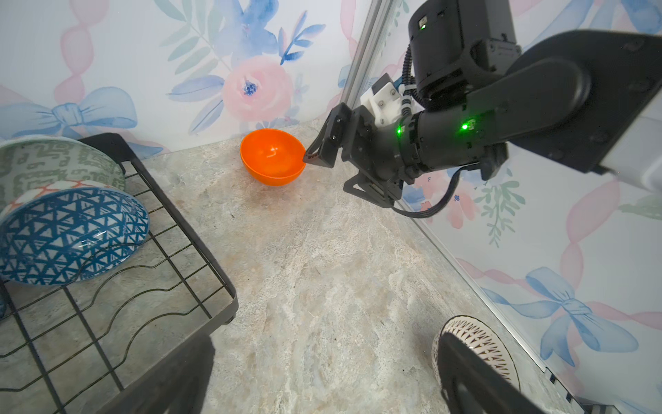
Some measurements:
Prompt: Does the left half of the photo contain less or more of the dish rack at (x=86, y=334) than the right half? Format: JSON
Response: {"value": "more"}

Prompt: If the image were flipped top to bottom before planning, on which side, left or right, would the grey-green patterned bowl at (x=65, y=158) appear? Format: JSON
Response: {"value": "left"}

